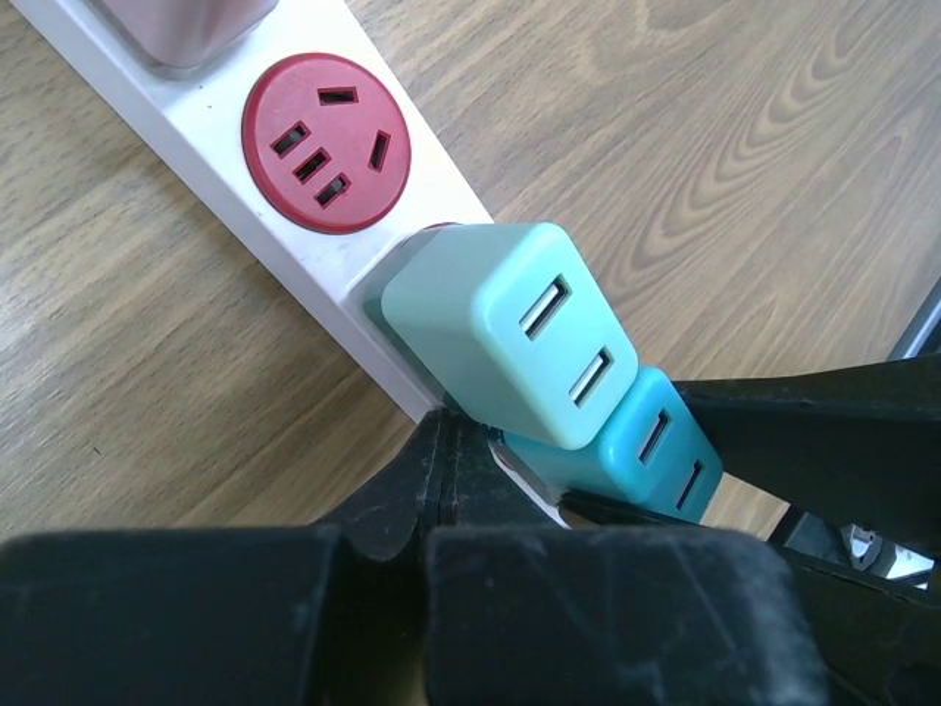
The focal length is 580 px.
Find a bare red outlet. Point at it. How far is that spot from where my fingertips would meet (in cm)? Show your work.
Where the fingertips would meet: at (452, 424), depth ≈ 14.9 cm
Bare red outlet: at (325, 133), depth ≈ 11.2 cm
Ahead = object depth − fingertip depth = 11.2 − 14.9 = -3.7 cm
Right of the fingertips ≈ -2.3 cm
Down from the fingertips ≈ -6.1 cm
Distance = √(ahead² + right² + down²) = √((-3.7)² + (-2.3)² + (-6.1)²) = 7.5 cm
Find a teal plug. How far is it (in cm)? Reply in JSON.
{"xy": [502, 309], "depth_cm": 9.3}
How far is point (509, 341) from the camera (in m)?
0.095
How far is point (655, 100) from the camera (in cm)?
21.5
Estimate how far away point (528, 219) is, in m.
0.190
